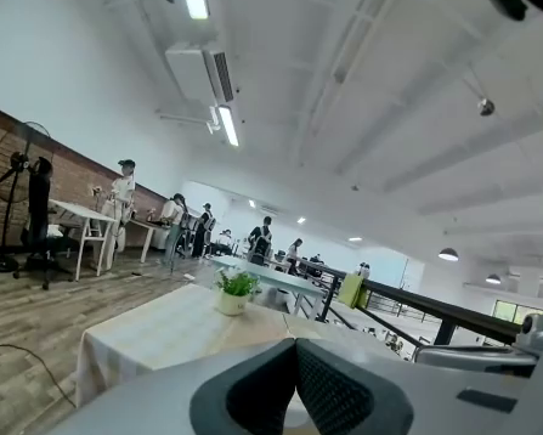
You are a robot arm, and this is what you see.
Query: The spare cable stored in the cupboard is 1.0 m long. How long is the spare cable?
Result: 1.0 m
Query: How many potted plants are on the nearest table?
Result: There is one potted plant.
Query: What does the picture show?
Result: A gripper faces a cloth-covered table with a potted plant in a large, bright room where several people stand by other tables.
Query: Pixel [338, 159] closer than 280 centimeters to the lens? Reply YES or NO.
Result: NO
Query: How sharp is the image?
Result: Somewhat soft and blurry.
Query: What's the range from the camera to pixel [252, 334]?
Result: Maybe 50 centimeters.
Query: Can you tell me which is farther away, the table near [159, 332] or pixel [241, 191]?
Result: Looks like pixel [241, 191].
